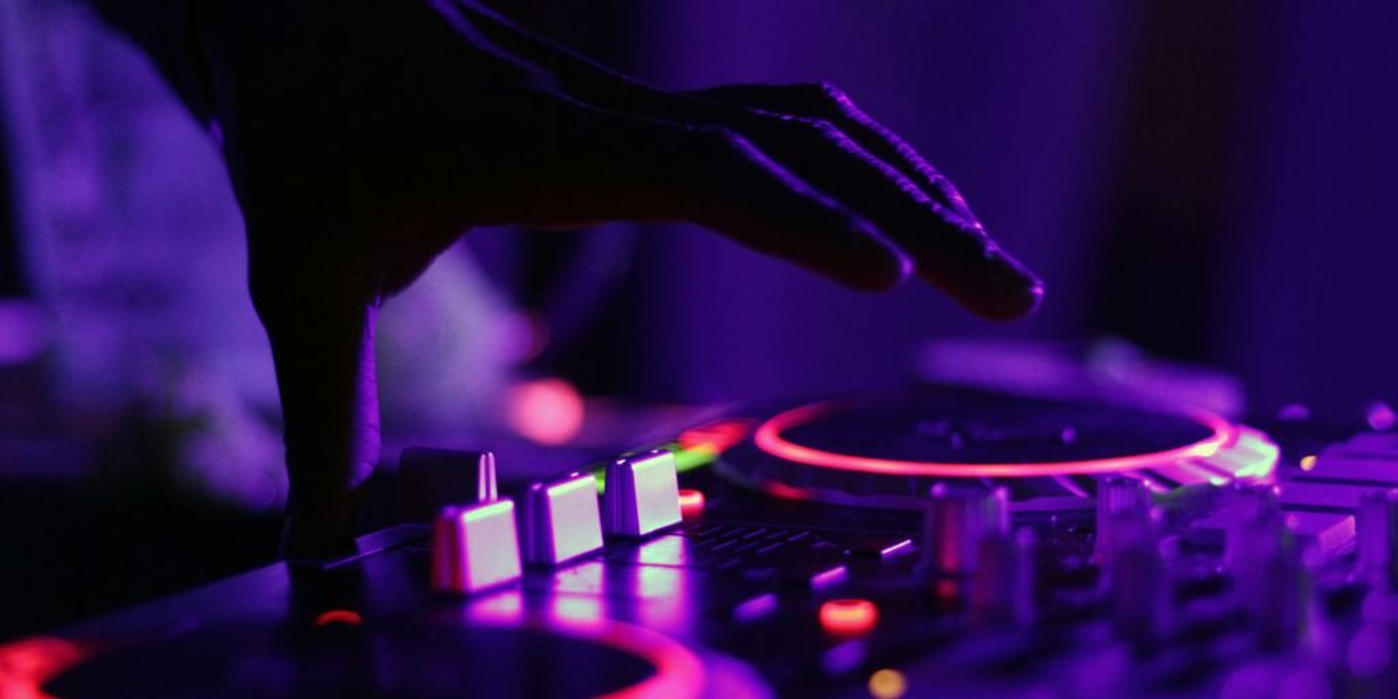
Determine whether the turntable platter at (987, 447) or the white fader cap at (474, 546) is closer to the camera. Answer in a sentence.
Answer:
From the camera's viewpoint, the closer of the turntable platter at (987, 447) and the white fader cap at (474, 546) is the white fader cap.
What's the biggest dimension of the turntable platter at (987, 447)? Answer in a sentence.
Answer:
From one end to the other, the turntable platter at (987, 447) is roughly 16.4 cm.
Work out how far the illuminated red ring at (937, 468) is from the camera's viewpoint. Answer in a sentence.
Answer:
In this image, the depth of the illuminated red ring at (937, 468) is roughly 63.3 cm.
